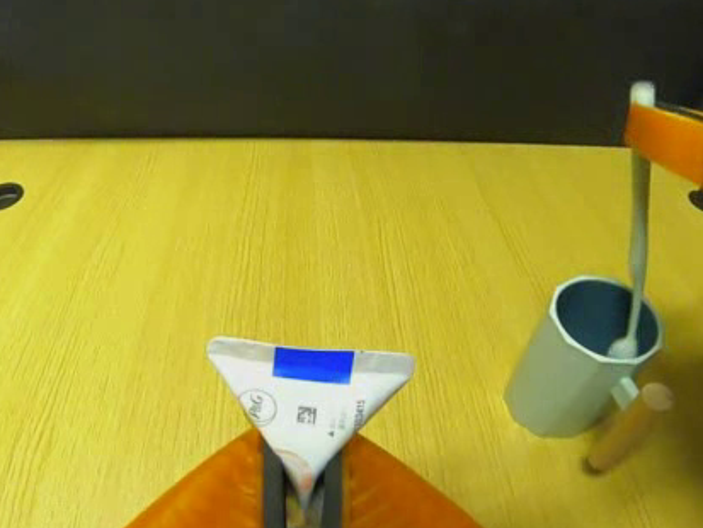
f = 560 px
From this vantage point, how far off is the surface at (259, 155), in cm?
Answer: 66.6cm.
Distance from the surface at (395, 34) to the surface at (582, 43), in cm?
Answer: 25.2cm.
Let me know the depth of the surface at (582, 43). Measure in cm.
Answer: 60.4cm.
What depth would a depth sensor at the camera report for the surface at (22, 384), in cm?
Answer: 36.3cm.
